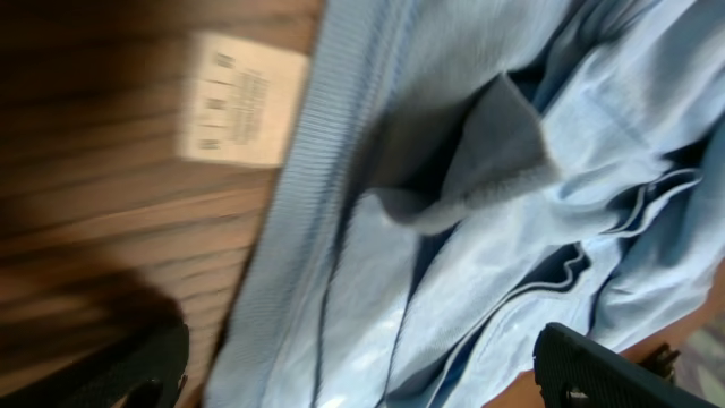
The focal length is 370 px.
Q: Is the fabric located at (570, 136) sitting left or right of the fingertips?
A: Looks like right.
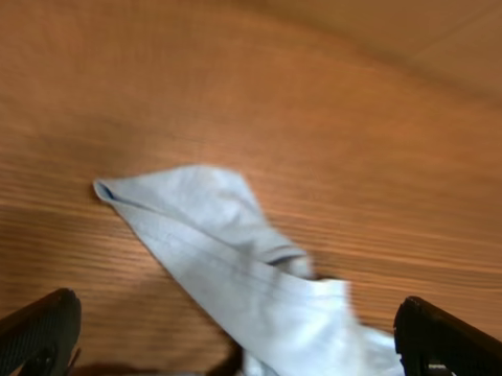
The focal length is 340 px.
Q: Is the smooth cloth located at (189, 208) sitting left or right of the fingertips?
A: Looks like left.
